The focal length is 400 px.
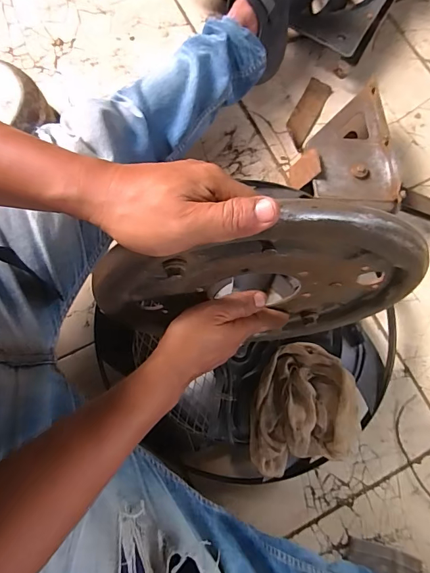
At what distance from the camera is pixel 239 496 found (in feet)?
2.006

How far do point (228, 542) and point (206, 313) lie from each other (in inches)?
11.37

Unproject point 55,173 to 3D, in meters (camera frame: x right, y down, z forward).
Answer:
(-0.099, -0.071, 0.244)

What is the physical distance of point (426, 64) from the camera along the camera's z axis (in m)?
0.825

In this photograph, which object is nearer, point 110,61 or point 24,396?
point 24,396

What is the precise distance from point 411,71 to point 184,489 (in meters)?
0.883

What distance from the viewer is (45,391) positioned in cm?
42.6

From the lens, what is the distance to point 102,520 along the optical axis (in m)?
0.389

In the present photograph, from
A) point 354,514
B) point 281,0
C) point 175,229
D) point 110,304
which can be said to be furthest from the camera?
point 281,0

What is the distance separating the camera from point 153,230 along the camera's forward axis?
239 mm

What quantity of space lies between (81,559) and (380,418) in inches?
18.97

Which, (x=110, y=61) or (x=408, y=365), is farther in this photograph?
(x=110, y=61)

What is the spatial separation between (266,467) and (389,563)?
25.9cm

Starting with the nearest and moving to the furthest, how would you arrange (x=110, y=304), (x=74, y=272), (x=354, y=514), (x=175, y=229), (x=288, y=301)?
(x=175, y=229), (x=110, y=304), (x=288, y=301), (x=74, y=272), (x=354, y=514)

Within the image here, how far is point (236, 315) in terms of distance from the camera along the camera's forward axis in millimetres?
384

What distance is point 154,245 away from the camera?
0.244 metres

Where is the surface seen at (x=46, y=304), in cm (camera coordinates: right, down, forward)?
(-19.5, 2.1, 45.3)

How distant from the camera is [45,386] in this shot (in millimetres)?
429

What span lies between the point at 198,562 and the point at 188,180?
0.376 meters

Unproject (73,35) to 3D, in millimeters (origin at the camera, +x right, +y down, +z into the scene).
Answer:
(-288, -513, 800)

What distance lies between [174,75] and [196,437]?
0.556 metres

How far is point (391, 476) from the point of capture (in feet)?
2.052

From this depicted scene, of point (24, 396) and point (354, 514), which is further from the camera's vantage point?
point (354, 514)
